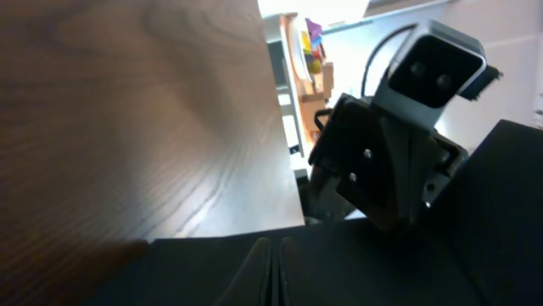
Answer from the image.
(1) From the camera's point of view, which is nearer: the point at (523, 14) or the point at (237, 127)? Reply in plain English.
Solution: The closer one is the point at (237, 127).
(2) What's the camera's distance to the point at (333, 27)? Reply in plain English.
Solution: About 86.1 inches from the camera.
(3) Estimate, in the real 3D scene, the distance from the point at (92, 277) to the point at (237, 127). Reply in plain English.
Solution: That's roughly 14.3 inches.
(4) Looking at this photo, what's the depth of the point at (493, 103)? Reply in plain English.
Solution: Roughly 92.5 inches from the viewpoint.
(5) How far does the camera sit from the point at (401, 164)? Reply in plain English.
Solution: Looks like 6.4 inches.
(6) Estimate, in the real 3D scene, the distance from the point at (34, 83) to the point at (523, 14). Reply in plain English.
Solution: It's about 118.1 inches.
